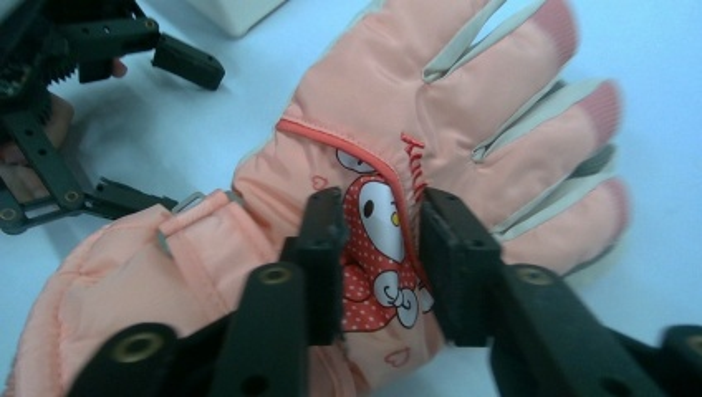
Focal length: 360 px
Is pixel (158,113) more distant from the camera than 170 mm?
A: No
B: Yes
B
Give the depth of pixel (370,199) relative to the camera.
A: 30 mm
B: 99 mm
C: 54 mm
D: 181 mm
B
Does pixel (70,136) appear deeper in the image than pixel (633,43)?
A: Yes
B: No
A
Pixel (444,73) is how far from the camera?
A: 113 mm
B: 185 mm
A
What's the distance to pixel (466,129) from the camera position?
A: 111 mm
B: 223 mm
A
